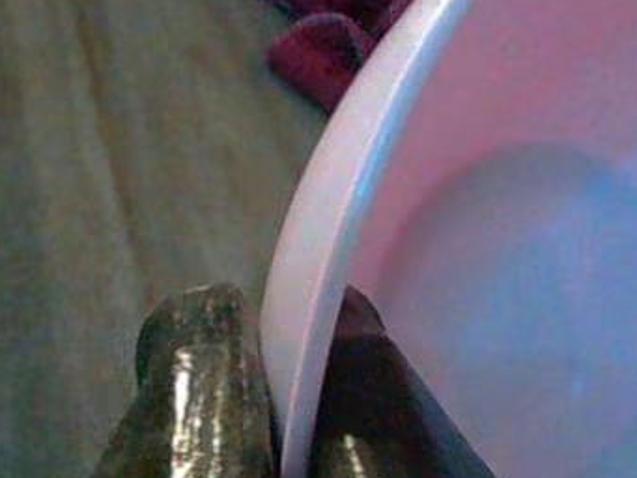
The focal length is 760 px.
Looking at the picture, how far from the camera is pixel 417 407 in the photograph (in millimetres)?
66

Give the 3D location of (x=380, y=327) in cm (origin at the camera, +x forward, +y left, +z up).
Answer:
(7.5, -0.6, -0.9)

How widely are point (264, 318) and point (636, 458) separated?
93 millimetres

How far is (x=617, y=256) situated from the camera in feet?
0.442

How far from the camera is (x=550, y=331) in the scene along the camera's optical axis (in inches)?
5.16

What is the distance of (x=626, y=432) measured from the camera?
0.458 feet

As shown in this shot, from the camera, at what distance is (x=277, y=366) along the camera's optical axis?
0.070 m

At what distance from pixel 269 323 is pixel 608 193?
0.079 metres

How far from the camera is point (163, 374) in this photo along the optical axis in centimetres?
6.8

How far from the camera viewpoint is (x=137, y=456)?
0.202 ft

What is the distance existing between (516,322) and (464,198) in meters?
0.023

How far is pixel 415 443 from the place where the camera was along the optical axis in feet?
0.209

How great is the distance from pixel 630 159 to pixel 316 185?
0.076 meters

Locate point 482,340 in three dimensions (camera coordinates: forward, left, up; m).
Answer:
(0.126, -0.027, -0.017)

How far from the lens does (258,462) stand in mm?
62

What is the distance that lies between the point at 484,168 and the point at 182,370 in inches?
2.77

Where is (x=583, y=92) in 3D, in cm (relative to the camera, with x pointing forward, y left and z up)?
(12.4, -4.1, 2.3)
